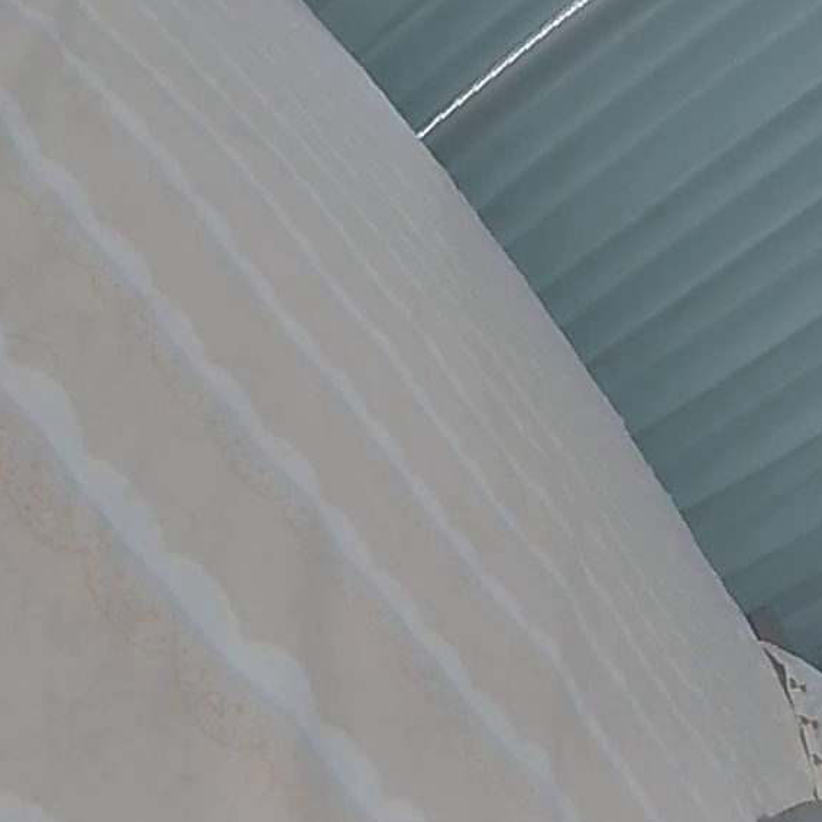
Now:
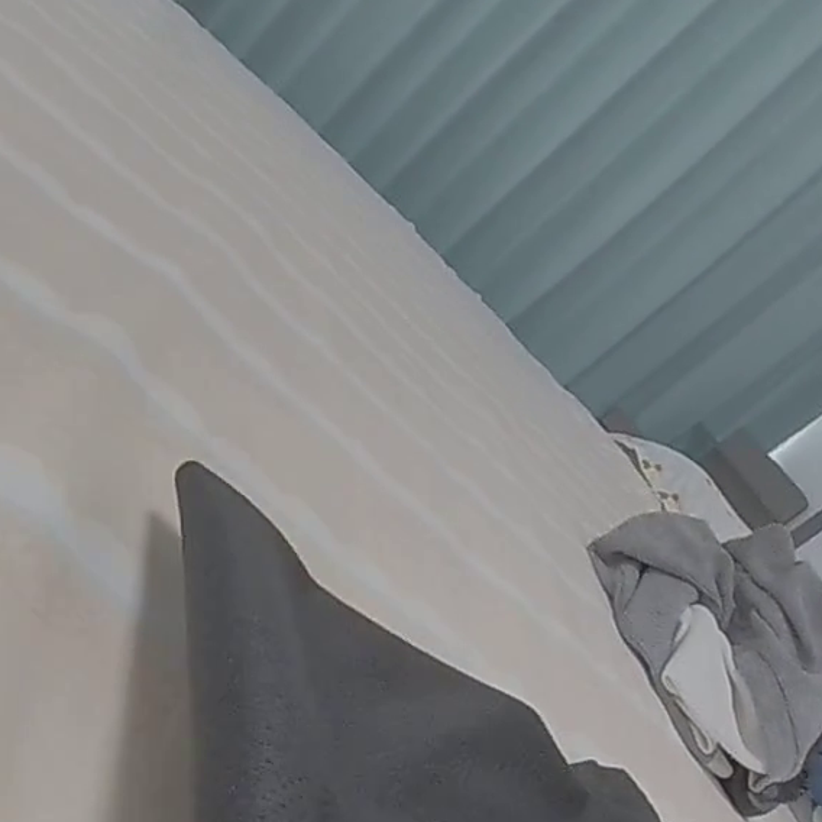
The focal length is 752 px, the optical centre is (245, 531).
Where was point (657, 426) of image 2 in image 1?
[803, 632]
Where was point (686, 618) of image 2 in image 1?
out of view
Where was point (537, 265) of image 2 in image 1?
[722, 459]
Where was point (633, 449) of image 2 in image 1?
[781, 663]
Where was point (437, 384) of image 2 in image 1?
[671, 668]
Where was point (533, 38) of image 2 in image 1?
[759, 241]
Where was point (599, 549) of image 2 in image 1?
out of view
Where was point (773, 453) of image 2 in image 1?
out of view
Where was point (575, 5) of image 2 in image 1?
[805, 215]
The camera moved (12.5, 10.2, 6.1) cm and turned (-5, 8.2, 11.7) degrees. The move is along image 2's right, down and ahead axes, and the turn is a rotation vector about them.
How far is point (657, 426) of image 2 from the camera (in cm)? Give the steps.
In image 1: (803, 632)
Lens distortion: too large to triangulate
Depth by eye ≈ 166.8 cm
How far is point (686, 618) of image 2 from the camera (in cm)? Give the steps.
In image 1: out of view, so can't triangulate
Depth by eye ≈ 48.2 cm
